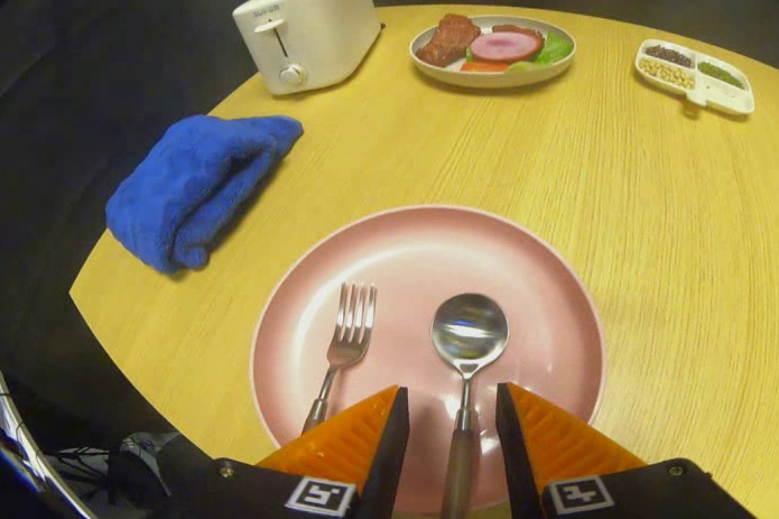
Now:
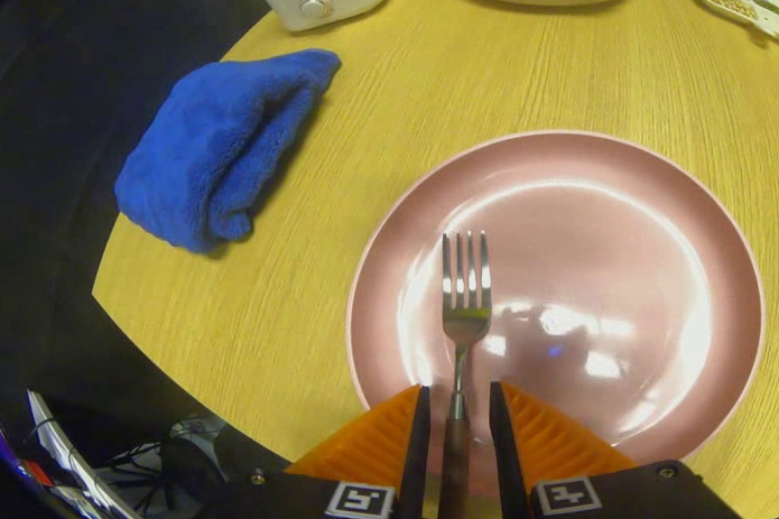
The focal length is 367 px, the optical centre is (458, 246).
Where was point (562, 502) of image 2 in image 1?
on the gripper
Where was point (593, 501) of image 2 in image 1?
on the gripper
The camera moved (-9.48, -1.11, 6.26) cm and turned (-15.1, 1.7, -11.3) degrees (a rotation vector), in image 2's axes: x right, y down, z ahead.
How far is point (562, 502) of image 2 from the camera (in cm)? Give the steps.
Same point in image 1: it moves with the camera, so can't triangulate
Depth by eye ≈ 5.7 cm
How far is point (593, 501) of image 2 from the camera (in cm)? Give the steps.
Same point in image 1: it moves with the camera, so can't triangulate
Depth by eye ≈ 5.6 cm
